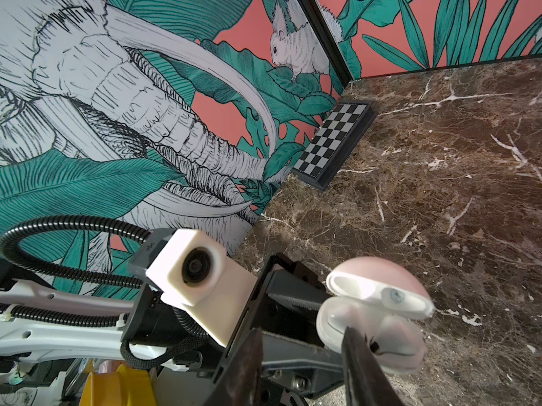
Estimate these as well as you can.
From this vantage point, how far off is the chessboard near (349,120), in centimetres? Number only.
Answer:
61
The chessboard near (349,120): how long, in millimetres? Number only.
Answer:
252
